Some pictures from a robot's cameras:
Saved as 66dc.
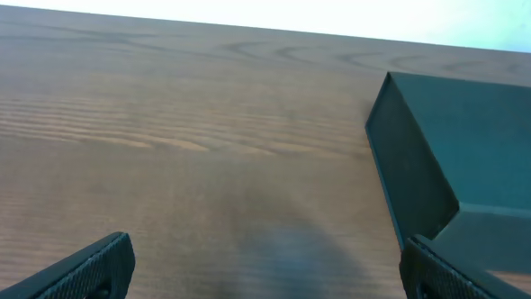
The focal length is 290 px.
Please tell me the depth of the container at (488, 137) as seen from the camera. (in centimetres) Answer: Approx. 24.5 centimeters.
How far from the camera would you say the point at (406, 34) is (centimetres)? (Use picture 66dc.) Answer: Approx. 60.9 centimeters.
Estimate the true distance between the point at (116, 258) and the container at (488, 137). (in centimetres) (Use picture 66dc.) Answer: Approx. 28.5 centimeters.
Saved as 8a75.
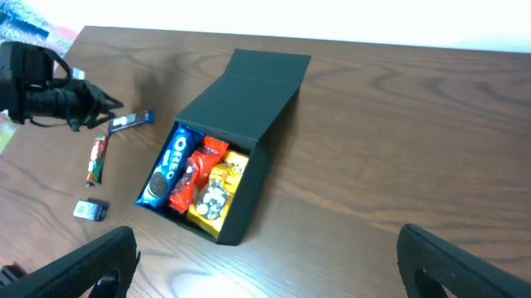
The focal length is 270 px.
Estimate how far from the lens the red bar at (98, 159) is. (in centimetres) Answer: Approx. 68.4 centimeters.
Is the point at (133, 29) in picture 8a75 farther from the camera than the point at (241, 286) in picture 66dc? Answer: Yes.
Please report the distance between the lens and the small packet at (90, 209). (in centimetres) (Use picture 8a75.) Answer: Approx. 61.4 centimeters.
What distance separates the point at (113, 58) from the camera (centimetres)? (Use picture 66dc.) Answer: Approx. 44.4 centimeters.
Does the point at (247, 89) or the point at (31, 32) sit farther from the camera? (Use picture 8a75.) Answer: The point at (31, 32).
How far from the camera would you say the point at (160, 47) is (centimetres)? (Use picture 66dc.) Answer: Approx. 48.5 centimeters.
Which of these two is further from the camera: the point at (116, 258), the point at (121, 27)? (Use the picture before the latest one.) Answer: The point at (121, 27).
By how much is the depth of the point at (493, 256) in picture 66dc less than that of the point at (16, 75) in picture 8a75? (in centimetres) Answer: 21.8 centimeters.
